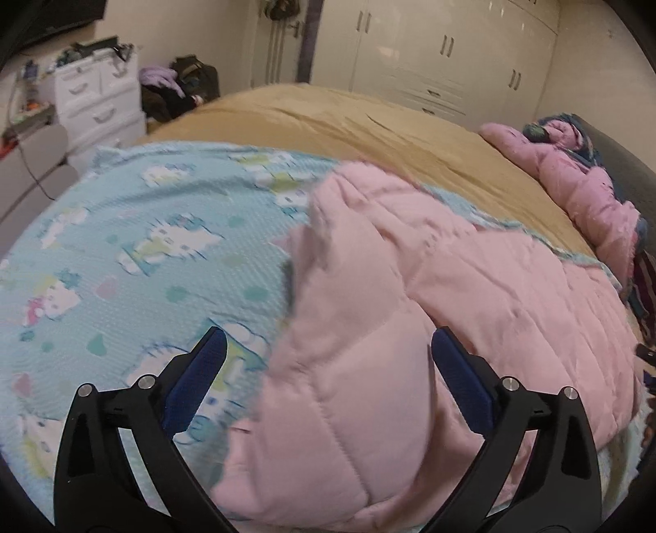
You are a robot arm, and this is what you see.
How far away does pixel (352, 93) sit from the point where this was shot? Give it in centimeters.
126.7
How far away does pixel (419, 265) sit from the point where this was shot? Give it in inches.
5.9
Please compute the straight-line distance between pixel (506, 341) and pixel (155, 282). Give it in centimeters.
29.4
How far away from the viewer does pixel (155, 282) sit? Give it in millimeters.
214
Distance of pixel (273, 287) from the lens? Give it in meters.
0.239
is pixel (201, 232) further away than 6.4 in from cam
yes
